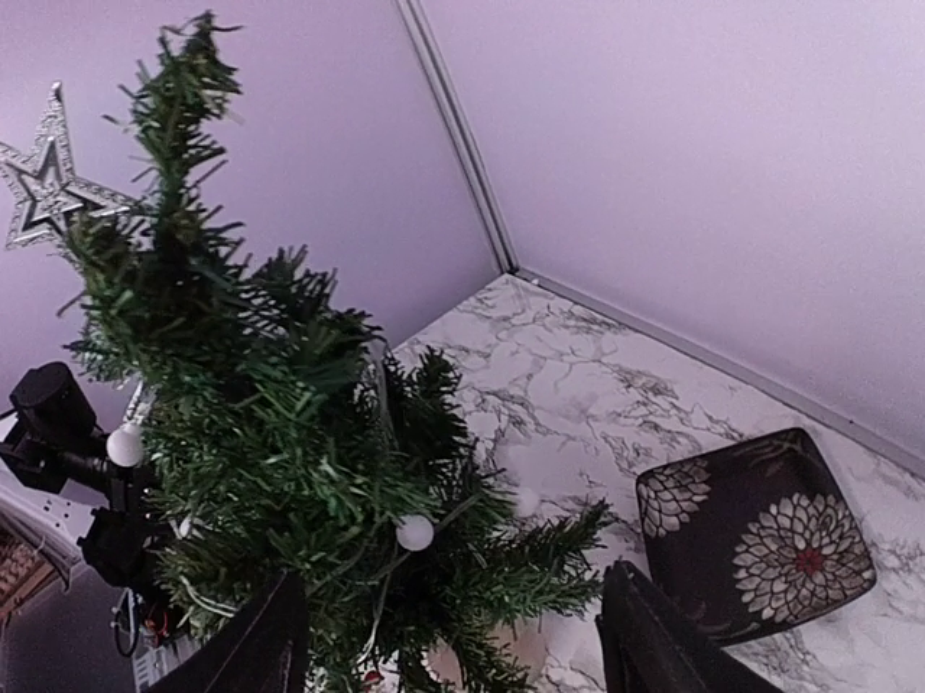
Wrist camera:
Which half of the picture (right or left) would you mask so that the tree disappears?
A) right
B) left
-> B
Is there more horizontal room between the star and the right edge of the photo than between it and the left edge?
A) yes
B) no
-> A
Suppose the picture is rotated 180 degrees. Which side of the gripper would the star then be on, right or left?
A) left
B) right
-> B
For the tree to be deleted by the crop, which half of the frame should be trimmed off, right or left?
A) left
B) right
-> A
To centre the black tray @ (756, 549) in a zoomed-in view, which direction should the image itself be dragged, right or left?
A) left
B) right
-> A
